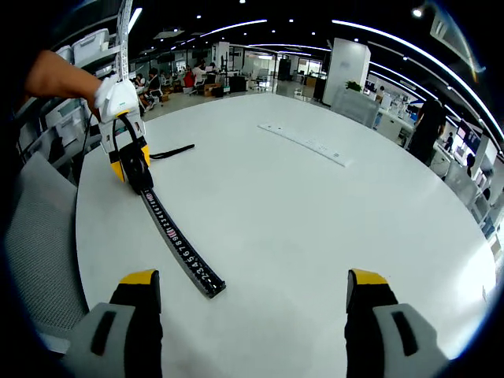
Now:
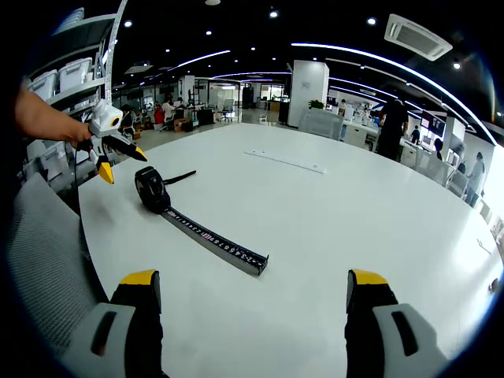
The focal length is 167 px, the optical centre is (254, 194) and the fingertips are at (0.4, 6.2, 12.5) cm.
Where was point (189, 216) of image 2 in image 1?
[165, 201]
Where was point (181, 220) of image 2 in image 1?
[155, 207]
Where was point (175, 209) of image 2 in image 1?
[154, 192]
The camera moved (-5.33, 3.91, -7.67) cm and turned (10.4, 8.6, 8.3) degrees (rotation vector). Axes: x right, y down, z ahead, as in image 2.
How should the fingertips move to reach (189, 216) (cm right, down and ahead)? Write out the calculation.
Match in image 1: (165, 201)
Lens distortion: too large to triangulate
Depth by eye ~ 30.0 cm
Right of the camera ~ -12.5 cm
Down from the camera ~ 4.1 cm
From the fingertips = (right, down, depth) - fingertips = (-12.5, 4.1, 30.0) - (0.4, 6.2, 12.5) = (-12.9, -2.1, 17.5) cm
Between the fingers? no
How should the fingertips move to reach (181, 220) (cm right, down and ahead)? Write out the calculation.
Match in image 1: (155, 207)
Lens distortion: too large to triangulate
Depth by eye ~ 27.5 cm
Right of the camera ~ -13.1 cm
Down from the camera ~ 4.7 cm
From the fingertips = (right, down, depth) - fingertips = (-13.1, 4.7, 27.5) - (0.4, 6.2, 12.5) = (-13.5, -1.5, 15.0) cm
Between the fingers? no
